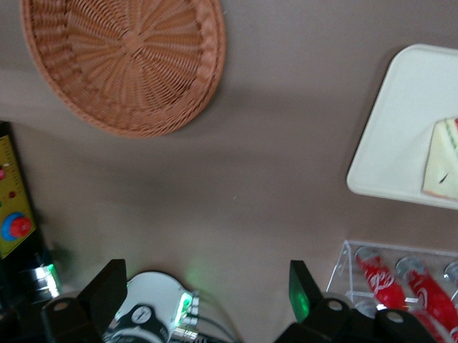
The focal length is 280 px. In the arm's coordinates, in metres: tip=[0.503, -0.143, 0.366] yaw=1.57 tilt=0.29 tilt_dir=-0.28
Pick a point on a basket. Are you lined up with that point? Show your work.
Basket: pixel (134, 66)
Going straight down, the gripper lands at: (239, 115)
Offset right in the image ≈ -0.174 m
Offset up in the image ≈ 0.084 m
Image right, in the arm's axes = (cos(yaw), sin(yaw)) = (cos(1.57), sin(1.57)) = (0.001, 1.000)
Image up, in the arm's axes = (-sin(yaw), cos(yaw)) = (-1.000, 0.001)
Move = offset right × image right + offset up × image up = -0.174 × (0.001, 1.000) + 0.084 × (-1.000, 0.001) = (-0.084, -0.174) m
Goal = tip + move = (0.503, -0.143) + (-0.084, -0.174) = (0.419, -0.317) m
Distance to move = √((-0.084)² + (-0.174)²) = 0.193 m
Lined up (within 0.02 m)? 0.193 ≥ 0.02, so no
